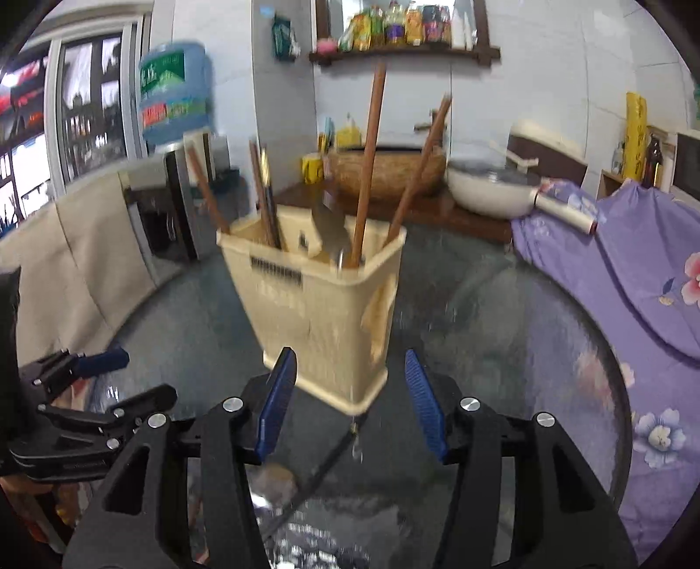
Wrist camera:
Give me the direct distance from the surface at (361, 79) to the surface at (152, 341). In centimetres, please. No need to be exact. Tell me briefly. Answer: Roughly 116 centimeters in a straight line.
Estimate the distance that separates the surface at (368, 72) and the surface at (371, 464). In centimetres, please. No need to be exact. Tell me briefly. Answer: Approximately 124 centimeters.
What depth does the camera see the surface at (389, 378) at in centimetres? No need to be exact. Tell me briefly. Answer: The depth is 27 centimeters.
What distance separates the surface at (368, 72) from the camera in centimetres? No need to be exact. Tell me briefly. Answer: That's 87 centimeters.
